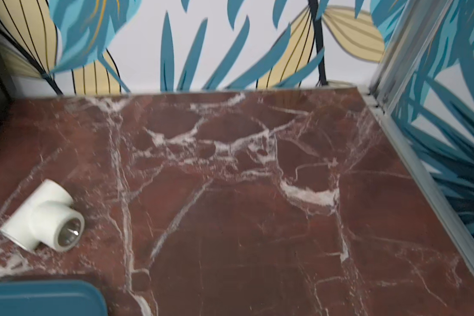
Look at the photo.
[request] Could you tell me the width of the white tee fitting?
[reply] Around 0.060 meters
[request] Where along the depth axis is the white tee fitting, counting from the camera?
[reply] Around 0.263 meters
